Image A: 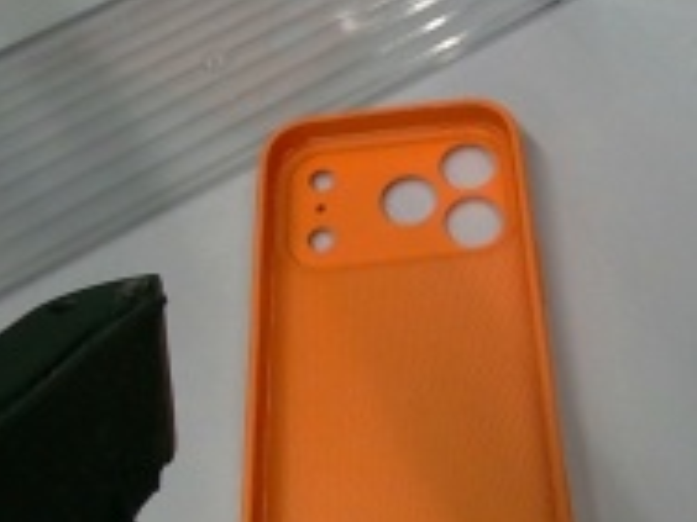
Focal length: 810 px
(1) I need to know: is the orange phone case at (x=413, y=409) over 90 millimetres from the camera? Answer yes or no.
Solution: Yes
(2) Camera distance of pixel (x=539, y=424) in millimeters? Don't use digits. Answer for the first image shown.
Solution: One hundred ninety-six millimetres
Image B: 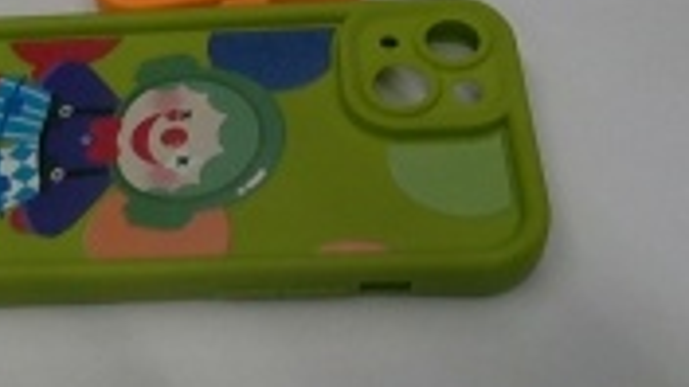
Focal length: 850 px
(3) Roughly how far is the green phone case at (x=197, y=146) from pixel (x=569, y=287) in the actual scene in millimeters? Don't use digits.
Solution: Eighty-four millimetres
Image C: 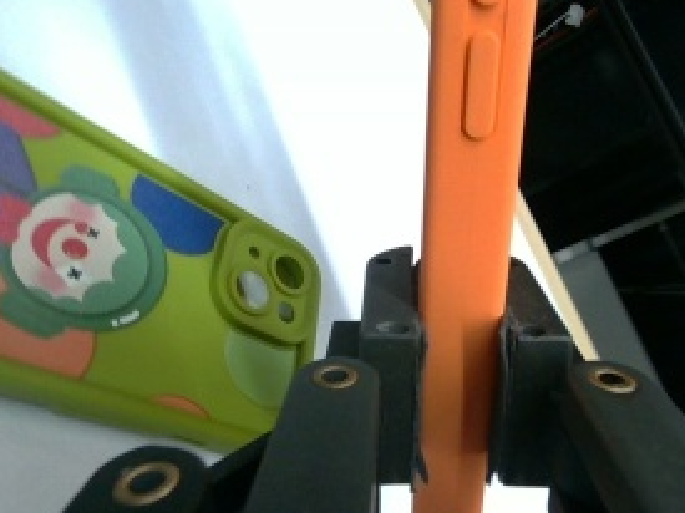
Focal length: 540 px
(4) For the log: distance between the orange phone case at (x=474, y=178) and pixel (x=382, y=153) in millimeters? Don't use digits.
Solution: Two hundred nineteen millimetres
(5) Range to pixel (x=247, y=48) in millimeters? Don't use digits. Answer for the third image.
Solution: Two hundred forty-one millimetres
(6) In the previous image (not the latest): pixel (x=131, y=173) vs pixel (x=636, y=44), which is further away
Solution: Pixel (x=636, y=44)
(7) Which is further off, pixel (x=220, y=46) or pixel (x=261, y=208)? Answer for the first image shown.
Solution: Pixel (x=220, y=46)
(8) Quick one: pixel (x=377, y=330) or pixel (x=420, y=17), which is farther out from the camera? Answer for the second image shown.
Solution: Pixel (x=420, y=17)
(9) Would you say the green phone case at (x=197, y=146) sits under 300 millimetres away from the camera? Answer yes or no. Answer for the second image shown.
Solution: Yes
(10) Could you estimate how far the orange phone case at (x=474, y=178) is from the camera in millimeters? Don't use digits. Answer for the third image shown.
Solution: Seventy-four millimetres
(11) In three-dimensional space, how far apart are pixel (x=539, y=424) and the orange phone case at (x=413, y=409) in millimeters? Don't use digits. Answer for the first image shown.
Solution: Thirty-two millimetres
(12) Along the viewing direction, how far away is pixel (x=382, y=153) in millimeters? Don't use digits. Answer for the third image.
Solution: Two hundred eighty-eight millimetres
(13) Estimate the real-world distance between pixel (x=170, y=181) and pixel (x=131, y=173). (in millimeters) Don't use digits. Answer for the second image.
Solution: Nine millimetres
